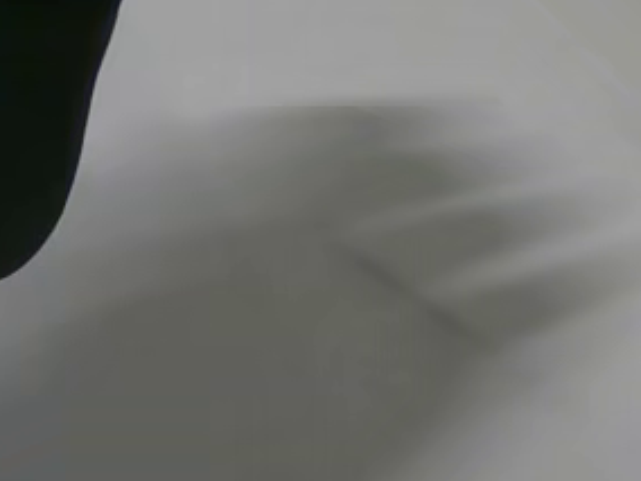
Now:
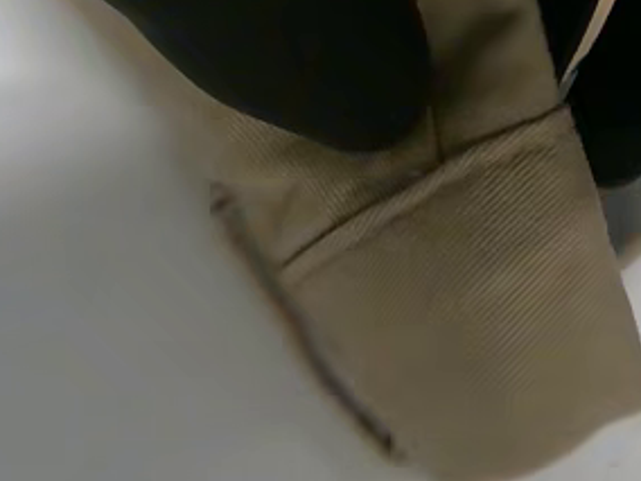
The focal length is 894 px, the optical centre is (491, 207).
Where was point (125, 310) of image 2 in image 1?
out of view
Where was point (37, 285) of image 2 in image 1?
out of view
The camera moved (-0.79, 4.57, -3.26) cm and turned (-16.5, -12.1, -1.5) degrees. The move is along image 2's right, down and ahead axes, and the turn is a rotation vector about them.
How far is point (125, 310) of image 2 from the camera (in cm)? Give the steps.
In image 1: out of view, so can't triangulate
Depth by eye ≈ 14.9 cm
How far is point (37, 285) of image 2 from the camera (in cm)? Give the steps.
In image 1: out of view, so can't triangulate
Depth by eye ≈ 14.4 cm
